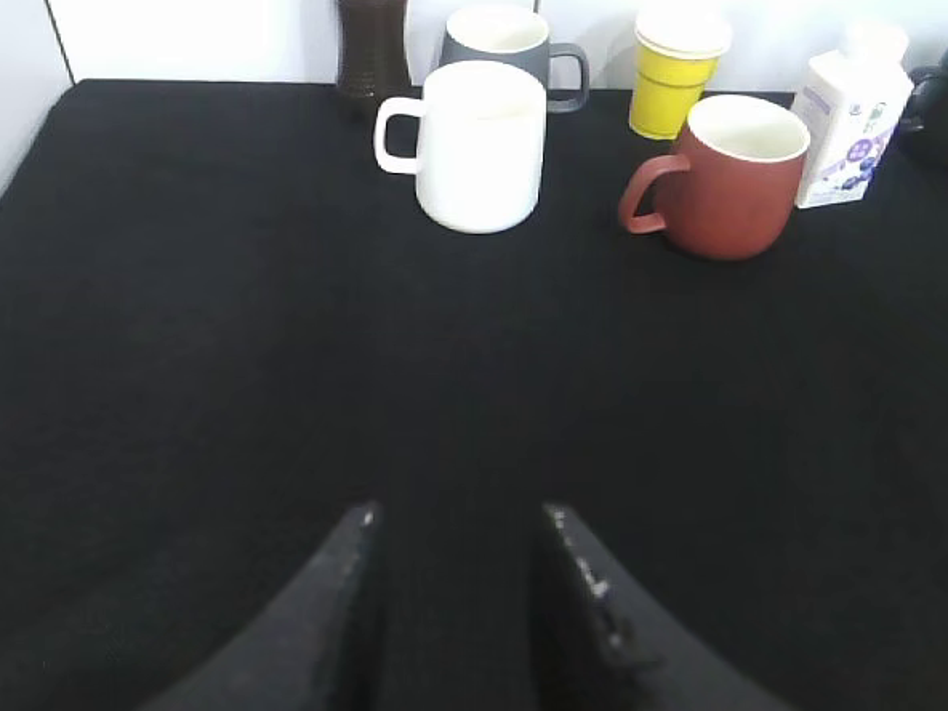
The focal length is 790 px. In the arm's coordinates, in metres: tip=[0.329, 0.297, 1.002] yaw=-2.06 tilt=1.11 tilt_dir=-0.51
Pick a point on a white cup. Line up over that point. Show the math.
White cup: pixel (473, 143)
Spot straight below the gripper: below the image
Error right in the image ≈ 0.023 m
Error up in the image ≈ 0.370 m
Image right, in the arm's axes = (cos(yaw), sin(yaw)) = (cos(-2.06), sin(-2.06)) = (-0.470, -0.883)
Image up, in the arm's axes = (-sin(yaw), cos(yaw)) = (0.883, -0.470)
Move = error right · image right + error up · image up = 0.023 · (-0.470, -0.883) + 0.370 · (0.883, -0.470) = (0.316, -0.194) m
Goal = tip + move = (0.329, 0.297) + (0.316, -0.194) = (0.645, 0.103) m
Distance to move = √(0.316² + (-0.194)²) = 0.371 m
Lined up before the move (within 0.02 m)? 0.371 ≥ 0.02, so no
